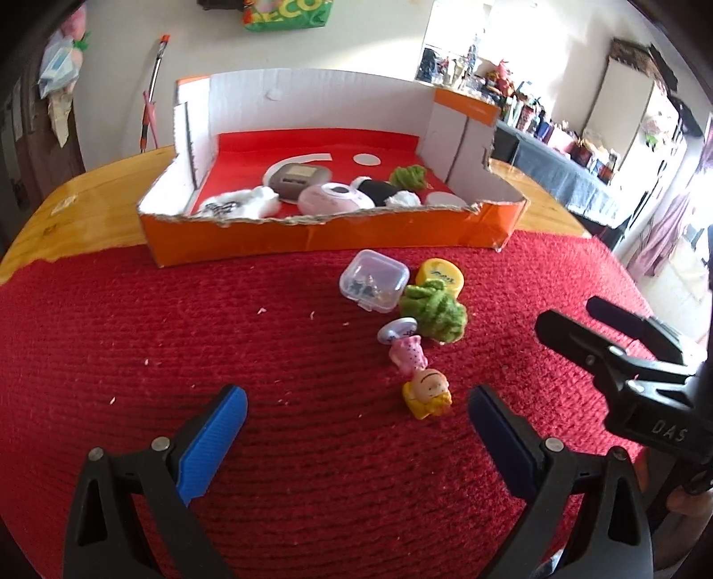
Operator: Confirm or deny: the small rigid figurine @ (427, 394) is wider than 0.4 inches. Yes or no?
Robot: yes
